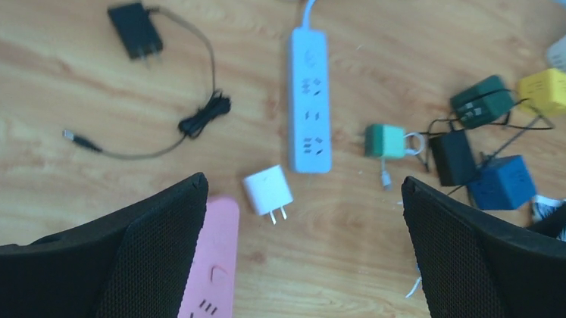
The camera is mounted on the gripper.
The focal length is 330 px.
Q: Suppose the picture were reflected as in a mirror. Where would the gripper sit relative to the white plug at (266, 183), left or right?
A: left
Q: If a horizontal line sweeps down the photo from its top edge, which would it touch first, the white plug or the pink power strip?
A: the white plug
